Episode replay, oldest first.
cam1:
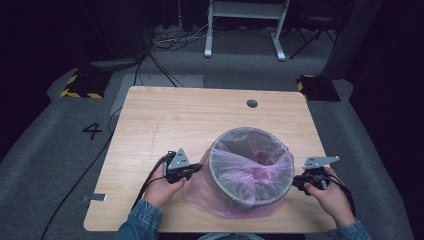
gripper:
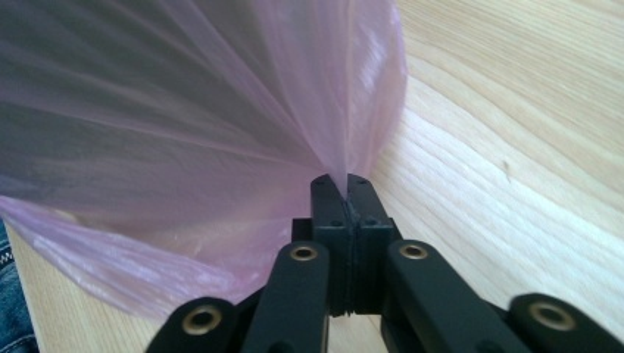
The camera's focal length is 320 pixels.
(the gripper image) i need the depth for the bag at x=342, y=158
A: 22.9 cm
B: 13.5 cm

B

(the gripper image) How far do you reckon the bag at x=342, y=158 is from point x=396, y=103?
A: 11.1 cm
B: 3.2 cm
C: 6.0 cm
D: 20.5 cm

C

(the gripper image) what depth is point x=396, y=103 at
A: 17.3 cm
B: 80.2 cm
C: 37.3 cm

A

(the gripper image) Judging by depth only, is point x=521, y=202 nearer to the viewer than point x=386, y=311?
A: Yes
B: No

B

